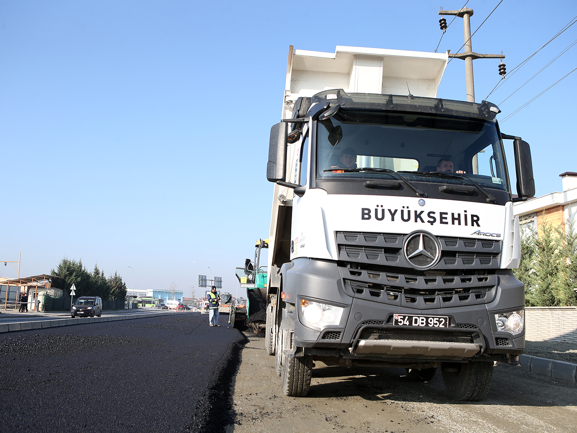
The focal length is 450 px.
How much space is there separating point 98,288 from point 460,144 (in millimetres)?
61078

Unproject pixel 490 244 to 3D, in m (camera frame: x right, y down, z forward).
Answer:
(2.04, 0.28, 4.52)

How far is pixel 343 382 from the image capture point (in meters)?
6.24

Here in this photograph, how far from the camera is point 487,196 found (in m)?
4.66

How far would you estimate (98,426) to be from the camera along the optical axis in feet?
11.3

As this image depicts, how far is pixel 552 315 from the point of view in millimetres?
12686

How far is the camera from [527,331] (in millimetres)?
13779

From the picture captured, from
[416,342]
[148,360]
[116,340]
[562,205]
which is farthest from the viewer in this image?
[562,205]

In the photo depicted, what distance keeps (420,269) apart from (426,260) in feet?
0.38

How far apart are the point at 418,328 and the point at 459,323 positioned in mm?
402

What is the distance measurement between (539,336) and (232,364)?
1008 centimetres

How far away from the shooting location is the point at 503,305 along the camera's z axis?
14.3ft

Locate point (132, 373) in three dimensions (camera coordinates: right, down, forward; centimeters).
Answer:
(-206, 208, 590)

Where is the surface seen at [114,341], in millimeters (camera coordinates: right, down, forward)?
(-4009, 2870, 10230)

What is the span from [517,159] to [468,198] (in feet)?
3.99

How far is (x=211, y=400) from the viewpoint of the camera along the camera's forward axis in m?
4.57

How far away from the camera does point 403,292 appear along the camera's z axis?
424cm

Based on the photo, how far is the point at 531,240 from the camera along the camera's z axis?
55.8 ft

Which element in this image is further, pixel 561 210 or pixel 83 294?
pixel 83 294

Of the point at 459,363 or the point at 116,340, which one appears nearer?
the point at 459,363

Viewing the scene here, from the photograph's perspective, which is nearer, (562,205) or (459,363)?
(459,363)

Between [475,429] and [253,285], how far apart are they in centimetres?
973

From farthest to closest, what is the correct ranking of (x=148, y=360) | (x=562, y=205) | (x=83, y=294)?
(x=83, y=294)
(x=562, y=205)
(x=148, y=360)
